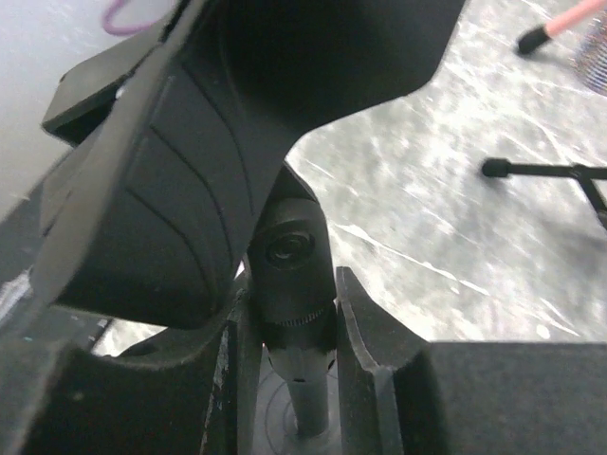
Input: Between the spot at (524,166) and the spot at (582,270), what's the distance? Give it in centimetres.
Output: 8.4 cm.
Input: Less than 40 cm between the lens and the spot at (582,270)? Return a boolean.
Output: True
Input: Measure the straight-line distance from the spot at (339,43) to the spot at (337,298). Give it in centimetres.
Output: 6.9 cm.
Input: farther from camera: the spot at (339,43) or the spot at (524,166)?
Output: The spot at (524,166).
